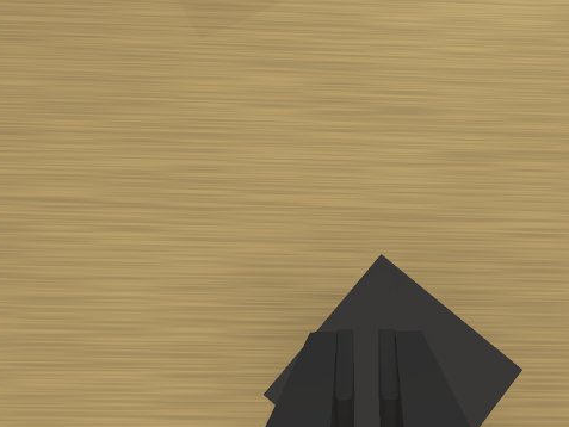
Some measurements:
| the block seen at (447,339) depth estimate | 16 cm. |
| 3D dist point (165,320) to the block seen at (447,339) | 8 cm. |
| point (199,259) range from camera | 21 cm. |
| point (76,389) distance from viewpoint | 20 cm. |
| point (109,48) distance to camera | 23 cm. |
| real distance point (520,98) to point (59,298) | 14 cm. |
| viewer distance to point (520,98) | 22 cm. |
